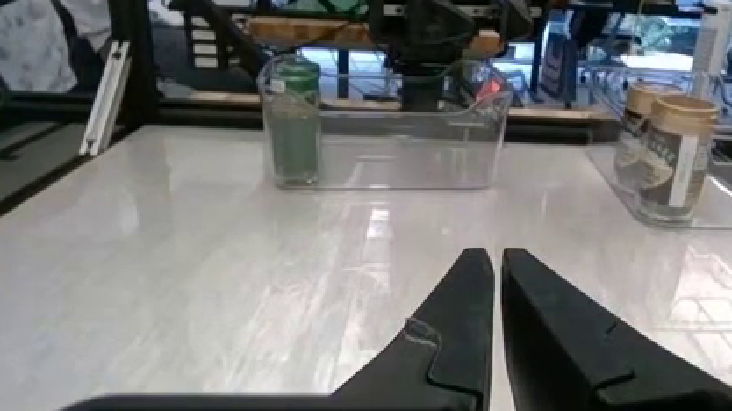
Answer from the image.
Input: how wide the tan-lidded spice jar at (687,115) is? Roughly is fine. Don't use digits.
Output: six centimetres
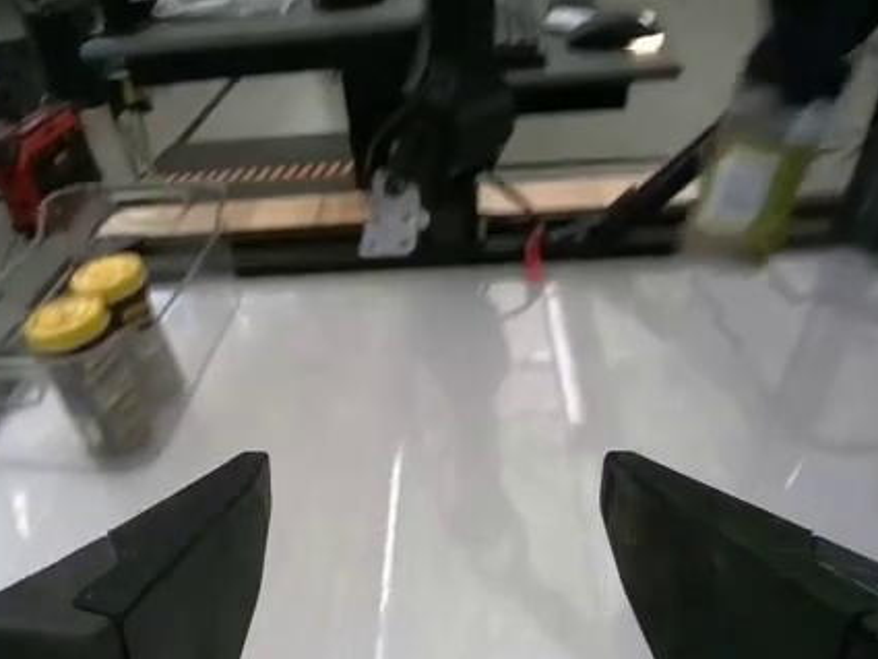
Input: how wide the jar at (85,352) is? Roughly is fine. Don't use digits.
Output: five centimetres
